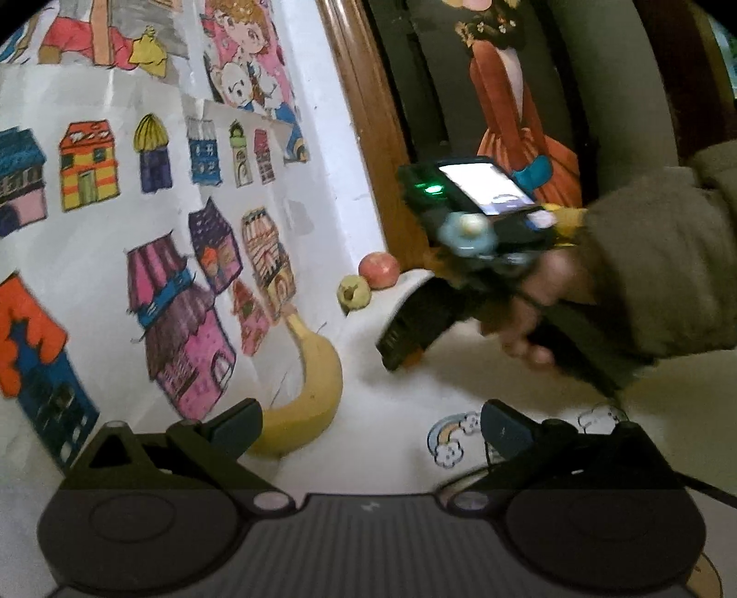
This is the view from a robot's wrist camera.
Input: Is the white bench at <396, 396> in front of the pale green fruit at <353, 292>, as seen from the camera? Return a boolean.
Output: True
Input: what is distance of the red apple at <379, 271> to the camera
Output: Estimated at 54.3 cm.
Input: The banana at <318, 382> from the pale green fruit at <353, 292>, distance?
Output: The distance is about 22.4 cm.
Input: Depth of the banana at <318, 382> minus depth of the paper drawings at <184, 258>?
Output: Around 9.2 cm deeper.
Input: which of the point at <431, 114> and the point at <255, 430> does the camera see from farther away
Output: I'd go with the point at <431, 114>.
